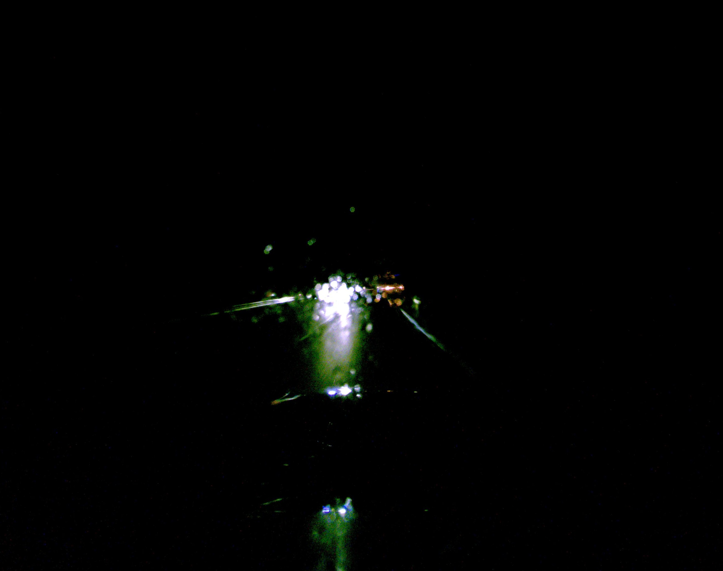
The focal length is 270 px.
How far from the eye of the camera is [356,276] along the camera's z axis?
71.4 metres

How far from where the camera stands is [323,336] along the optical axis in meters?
8.30

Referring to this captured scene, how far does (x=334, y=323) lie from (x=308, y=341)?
329cm

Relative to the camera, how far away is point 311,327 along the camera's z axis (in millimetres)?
9969

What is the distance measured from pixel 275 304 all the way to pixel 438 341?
12436 millimetres

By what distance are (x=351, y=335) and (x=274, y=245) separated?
35.2ft

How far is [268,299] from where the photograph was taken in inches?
669

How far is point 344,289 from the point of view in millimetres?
26333

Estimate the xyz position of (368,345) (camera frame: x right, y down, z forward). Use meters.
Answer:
(0.05, 1.58, 6.99)

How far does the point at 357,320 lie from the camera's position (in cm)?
1206

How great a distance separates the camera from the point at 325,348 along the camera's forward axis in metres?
6.74

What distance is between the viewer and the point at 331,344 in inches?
284

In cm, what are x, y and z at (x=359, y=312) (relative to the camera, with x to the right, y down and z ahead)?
(-41, 164, 1602)

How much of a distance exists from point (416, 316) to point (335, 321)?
356 cm

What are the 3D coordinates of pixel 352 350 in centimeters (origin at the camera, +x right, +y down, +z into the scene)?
(-36, 161, 669)

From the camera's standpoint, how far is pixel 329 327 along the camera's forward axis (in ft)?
32.7
